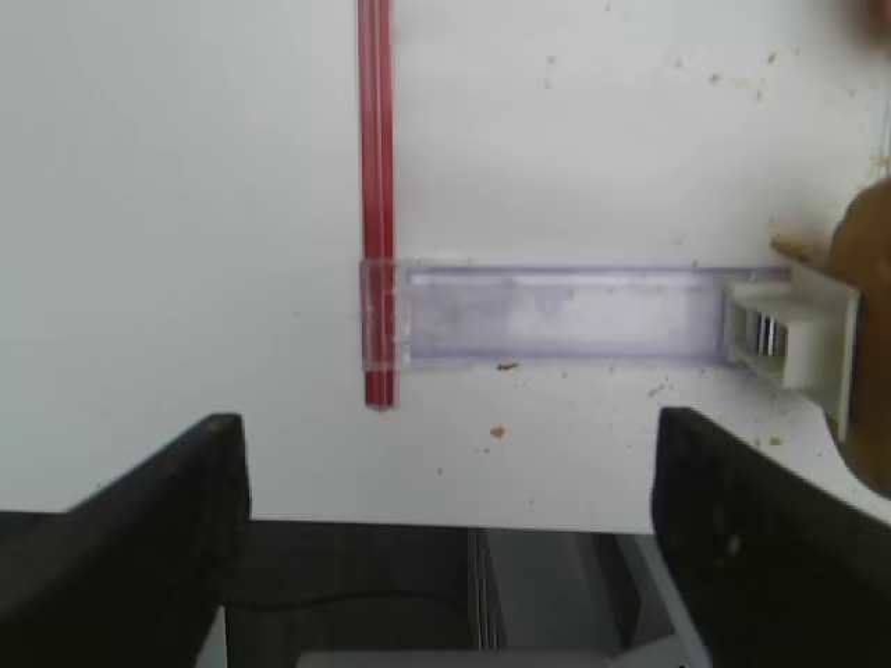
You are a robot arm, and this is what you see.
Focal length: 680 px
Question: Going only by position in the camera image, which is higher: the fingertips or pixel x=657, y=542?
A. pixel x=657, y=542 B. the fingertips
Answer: B

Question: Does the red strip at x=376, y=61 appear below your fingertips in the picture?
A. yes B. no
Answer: B

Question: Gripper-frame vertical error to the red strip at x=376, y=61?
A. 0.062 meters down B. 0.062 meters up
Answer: B

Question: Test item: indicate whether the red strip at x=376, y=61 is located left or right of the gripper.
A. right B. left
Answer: B

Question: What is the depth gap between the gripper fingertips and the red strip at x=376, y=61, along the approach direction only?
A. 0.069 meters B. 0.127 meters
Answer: B

